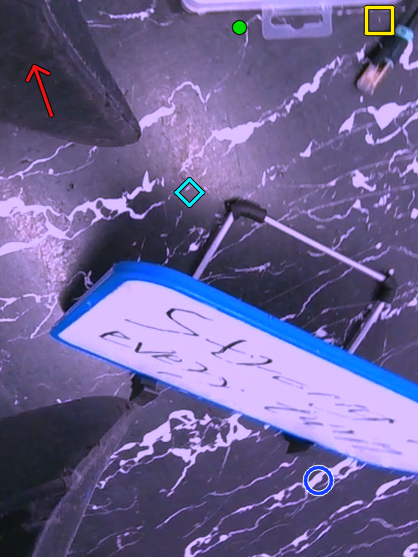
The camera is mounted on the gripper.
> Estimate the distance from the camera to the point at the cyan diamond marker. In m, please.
0.332
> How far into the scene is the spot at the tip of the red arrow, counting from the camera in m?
0.093
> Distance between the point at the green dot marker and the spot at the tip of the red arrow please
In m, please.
0.245
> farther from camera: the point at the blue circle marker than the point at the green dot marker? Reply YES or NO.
YES
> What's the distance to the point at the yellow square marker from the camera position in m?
0.316
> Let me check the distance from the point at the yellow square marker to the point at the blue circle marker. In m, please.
0.386
